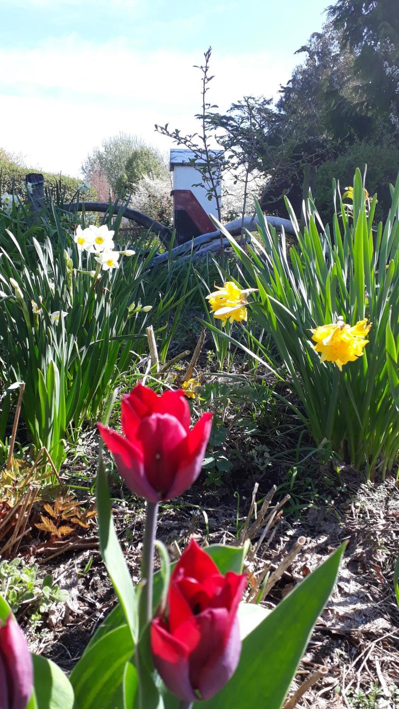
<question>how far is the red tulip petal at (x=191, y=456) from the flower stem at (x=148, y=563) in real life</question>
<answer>Best guess: 6.5 centimeters.</answer>
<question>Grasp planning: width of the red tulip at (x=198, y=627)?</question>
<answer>That'd be about 4.2 centimeters.</answer>
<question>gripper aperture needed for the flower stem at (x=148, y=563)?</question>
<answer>0.6 centimeters wide.</answer>
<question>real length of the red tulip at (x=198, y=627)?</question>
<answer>7.2 centimeters or so.</answer>
